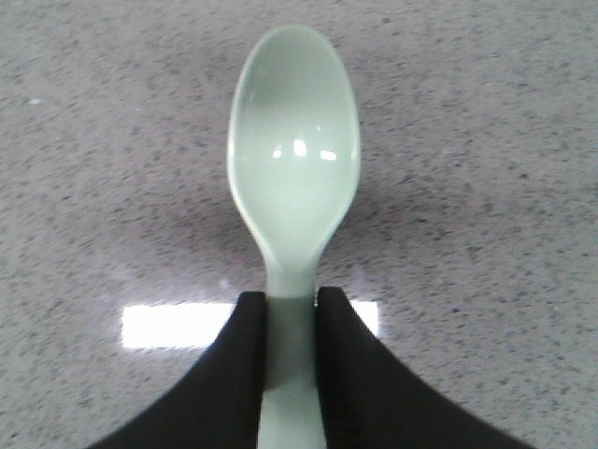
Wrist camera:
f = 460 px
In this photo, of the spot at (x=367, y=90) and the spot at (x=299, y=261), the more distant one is the spot at (x=367, y=90).
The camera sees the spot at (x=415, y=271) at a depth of 10.3 inches.
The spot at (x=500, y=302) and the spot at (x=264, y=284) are 5.2 inches apart.
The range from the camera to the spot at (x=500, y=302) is 10.2 inches.
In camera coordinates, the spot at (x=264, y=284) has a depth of 10.1 inches.
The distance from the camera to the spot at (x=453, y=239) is 10.3 inches.
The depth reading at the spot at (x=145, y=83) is 10.3 inches.
